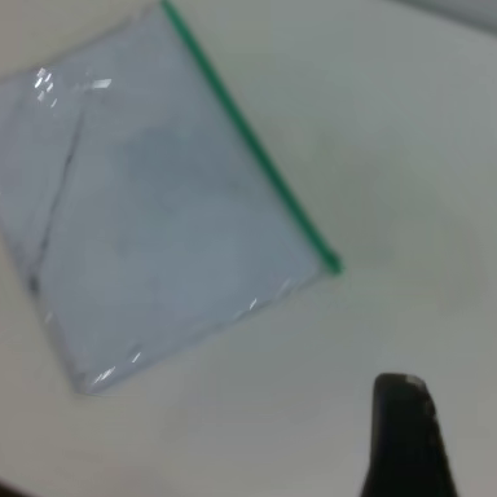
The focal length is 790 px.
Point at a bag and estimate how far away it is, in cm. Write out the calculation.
Pixel: (135, 194)
Edges: (9, 252), (251, 132)
Apparent span = √((251 − 9)² + (252 − 132)²) = 270 px
Actual span ≈ 23.2 cm
Distance = focal length × actual span ÷ apparent span = 790 × 23.2 ÷ 270 = 67.9 cm
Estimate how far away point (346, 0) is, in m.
0.794
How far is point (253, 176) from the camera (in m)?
0.690
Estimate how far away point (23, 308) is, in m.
0.623
